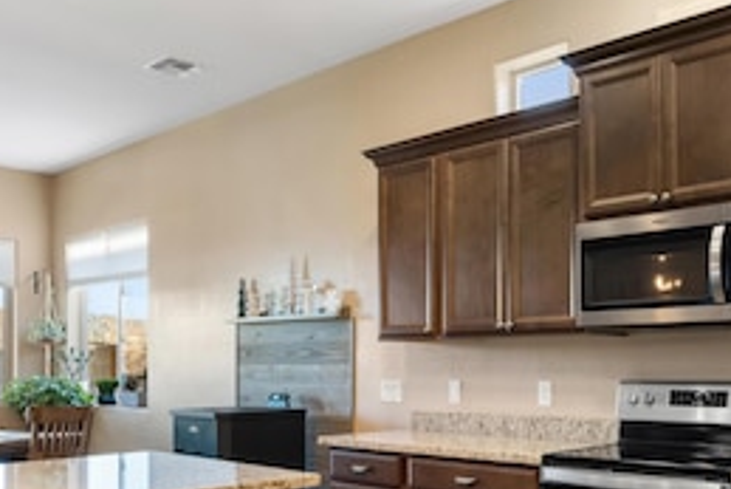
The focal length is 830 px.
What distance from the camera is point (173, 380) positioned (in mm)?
6212

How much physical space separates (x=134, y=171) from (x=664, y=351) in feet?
15.7

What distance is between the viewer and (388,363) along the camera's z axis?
4532mm

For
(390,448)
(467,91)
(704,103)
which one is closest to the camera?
(704,103)

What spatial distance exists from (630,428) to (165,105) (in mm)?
3981

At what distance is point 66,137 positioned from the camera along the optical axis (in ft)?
22.2

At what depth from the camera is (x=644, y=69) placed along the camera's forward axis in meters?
3.10

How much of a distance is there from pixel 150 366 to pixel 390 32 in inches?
127

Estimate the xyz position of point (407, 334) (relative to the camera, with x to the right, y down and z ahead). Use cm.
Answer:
(21, 45, 403)

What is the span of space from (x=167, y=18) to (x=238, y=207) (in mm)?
1467

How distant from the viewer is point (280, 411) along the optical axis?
4745 mm

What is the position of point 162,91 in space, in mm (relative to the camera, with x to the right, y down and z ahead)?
(-1250, -919, 5734)

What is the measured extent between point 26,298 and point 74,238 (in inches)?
26.9

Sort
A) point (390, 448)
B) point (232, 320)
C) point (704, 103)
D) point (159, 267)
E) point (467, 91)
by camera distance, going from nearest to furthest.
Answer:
1. point (704, 103)
2. point (390, 448)
3. point (467, 91)
4. point (232, 320)
5. point (159, 267)

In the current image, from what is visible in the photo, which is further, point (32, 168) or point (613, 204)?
point (32, 168)

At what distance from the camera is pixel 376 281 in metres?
4.62

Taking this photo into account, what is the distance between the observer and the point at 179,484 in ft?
7.76

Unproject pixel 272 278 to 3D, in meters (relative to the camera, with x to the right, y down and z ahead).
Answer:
(-0.56, 0.24, 5.37)

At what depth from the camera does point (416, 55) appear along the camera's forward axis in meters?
4.65

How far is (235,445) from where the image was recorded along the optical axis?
4497 mm

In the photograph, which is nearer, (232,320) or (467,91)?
(467,91)

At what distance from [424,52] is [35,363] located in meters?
4.81

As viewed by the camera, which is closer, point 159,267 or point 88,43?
point 88,43
